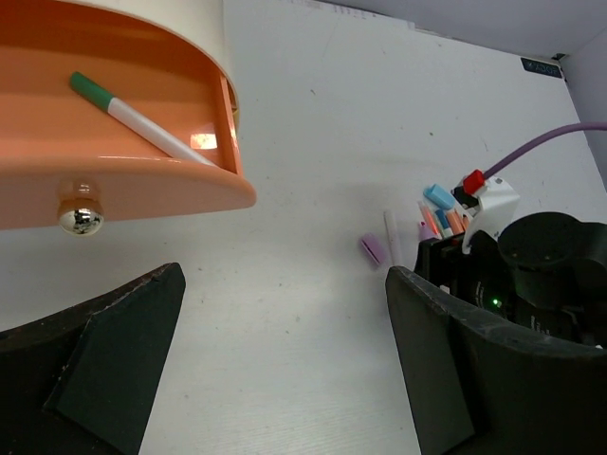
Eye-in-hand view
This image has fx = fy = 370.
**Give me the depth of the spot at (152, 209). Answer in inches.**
9.3 in

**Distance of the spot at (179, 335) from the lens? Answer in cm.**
38.9 cm

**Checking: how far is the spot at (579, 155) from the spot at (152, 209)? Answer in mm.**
803 mm

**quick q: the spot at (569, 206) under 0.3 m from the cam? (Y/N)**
N

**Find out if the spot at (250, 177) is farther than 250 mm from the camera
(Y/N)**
Y

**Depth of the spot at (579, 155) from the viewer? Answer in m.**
0.709 m

